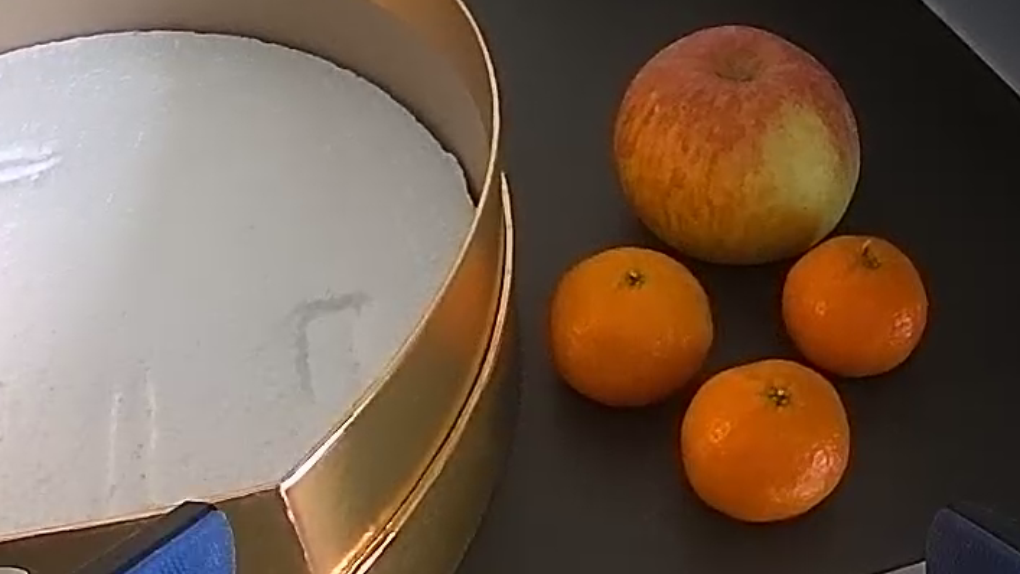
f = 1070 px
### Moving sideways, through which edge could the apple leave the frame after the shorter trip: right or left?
Right

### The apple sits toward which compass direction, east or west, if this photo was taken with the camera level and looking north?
East

